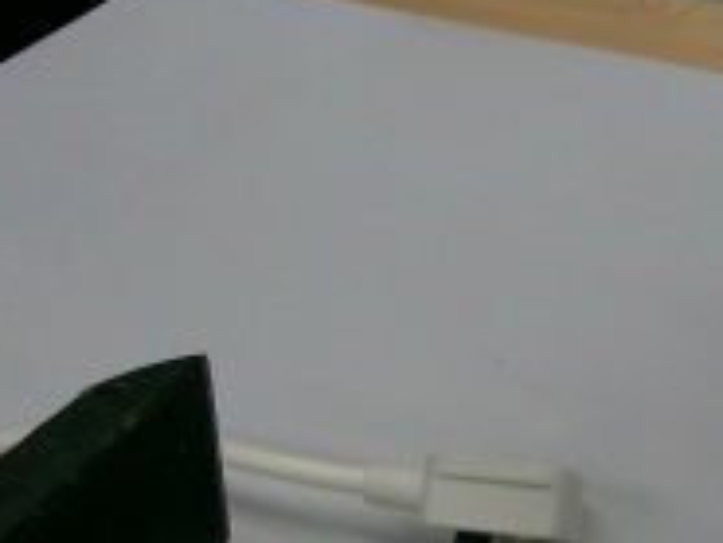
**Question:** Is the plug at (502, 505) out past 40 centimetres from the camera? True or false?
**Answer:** False.

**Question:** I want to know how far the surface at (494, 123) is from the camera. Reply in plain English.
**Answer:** Relative to the camera, the surface at (494, 123) sits at a depth of 35.3 centimetres.

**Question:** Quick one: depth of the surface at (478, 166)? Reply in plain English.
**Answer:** From the look of it, the surface at (478, 166) is 33.5 centimetres from the camera.

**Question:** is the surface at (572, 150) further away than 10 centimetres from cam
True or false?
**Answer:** True.

